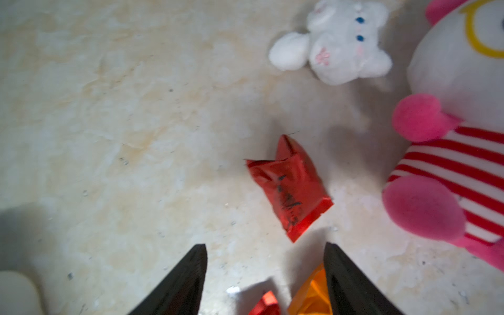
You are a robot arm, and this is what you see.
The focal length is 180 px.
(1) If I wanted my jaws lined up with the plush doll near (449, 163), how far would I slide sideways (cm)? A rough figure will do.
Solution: 14 centimeters to the right
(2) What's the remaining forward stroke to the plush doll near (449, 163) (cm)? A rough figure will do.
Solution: 5 centimeters
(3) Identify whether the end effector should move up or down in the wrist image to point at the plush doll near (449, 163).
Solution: up
